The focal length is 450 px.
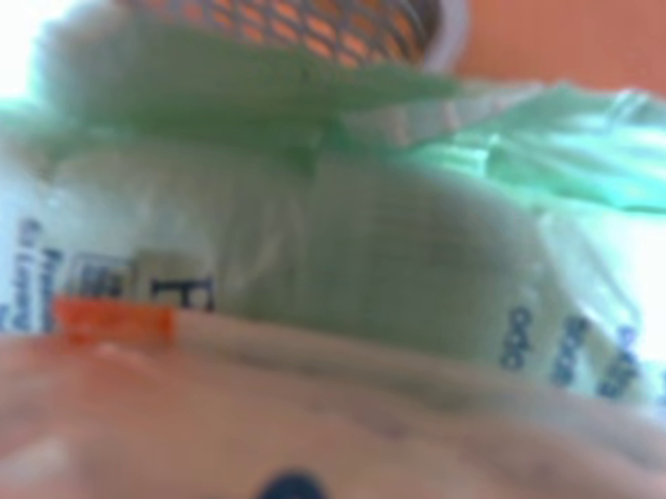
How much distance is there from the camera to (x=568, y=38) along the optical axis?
1.617ft

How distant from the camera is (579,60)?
0.506 m

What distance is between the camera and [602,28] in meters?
0.465

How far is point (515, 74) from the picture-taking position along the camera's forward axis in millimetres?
566

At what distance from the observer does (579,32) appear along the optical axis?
18.98 inches

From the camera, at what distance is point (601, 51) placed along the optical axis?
0.486m
